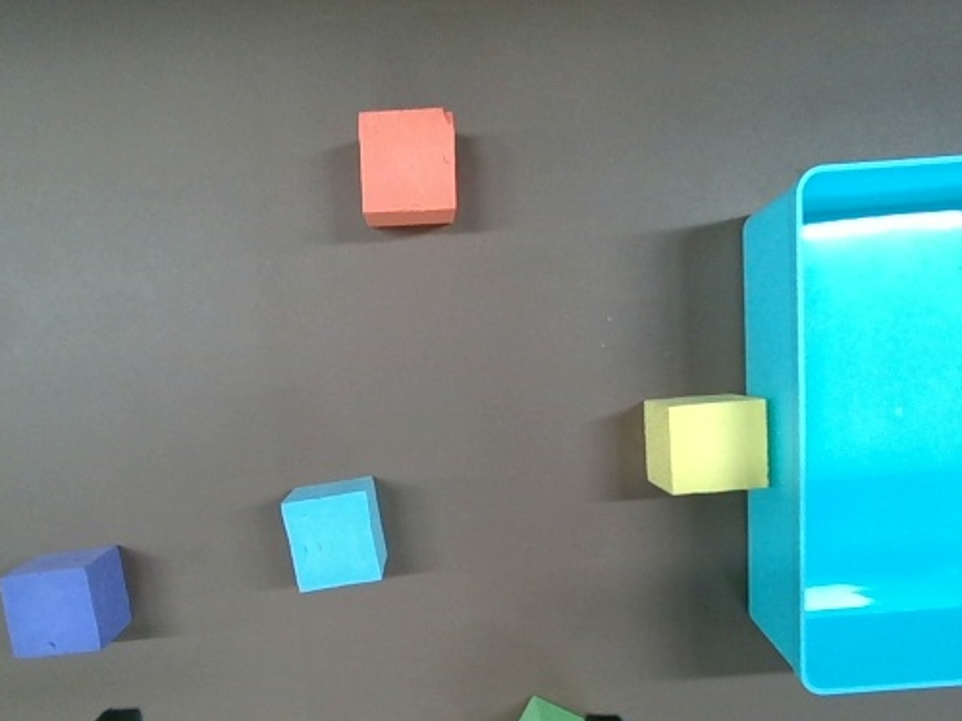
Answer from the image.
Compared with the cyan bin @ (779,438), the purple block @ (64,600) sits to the left in the photo.
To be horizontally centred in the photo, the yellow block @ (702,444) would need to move left.
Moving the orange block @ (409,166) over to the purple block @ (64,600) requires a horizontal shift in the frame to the left.
